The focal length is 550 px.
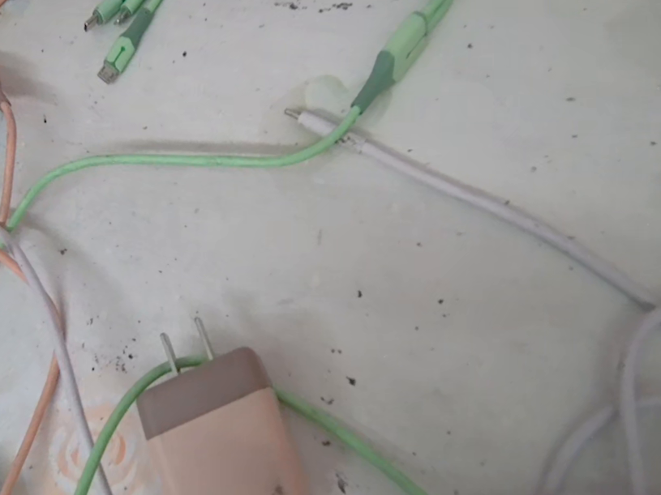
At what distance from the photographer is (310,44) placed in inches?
9.45

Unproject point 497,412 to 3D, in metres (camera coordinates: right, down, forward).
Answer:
(0.049, 0.049, 0.186)

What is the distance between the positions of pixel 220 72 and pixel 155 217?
0.224 ft

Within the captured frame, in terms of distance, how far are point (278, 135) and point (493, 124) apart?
0.257ft

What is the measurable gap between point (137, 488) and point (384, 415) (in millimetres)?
88

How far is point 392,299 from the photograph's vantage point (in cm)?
19.9

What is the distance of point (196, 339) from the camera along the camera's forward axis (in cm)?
19.6

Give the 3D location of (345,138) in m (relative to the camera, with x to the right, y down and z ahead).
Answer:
(0.003, -0.038, 0.215)

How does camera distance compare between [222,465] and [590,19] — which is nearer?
[222,465]

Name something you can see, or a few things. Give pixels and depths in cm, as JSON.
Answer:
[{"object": "pink charger", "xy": [219, 458], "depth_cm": 15.5}]

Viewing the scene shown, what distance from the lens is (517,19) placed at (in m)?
0.24

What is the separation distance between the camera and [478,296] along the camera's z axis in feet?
0.65

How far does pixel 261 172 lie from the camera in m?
0.22

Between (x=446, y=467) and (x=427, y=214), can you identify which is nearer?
(x=446, y=467)

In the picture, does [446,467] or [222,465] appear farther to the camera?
[446,467]

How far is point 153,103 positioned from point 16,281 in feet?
0.31

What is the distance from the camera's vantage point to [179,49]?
24.4 centimetres

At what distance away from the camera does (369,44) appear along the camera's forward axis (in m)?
0.24
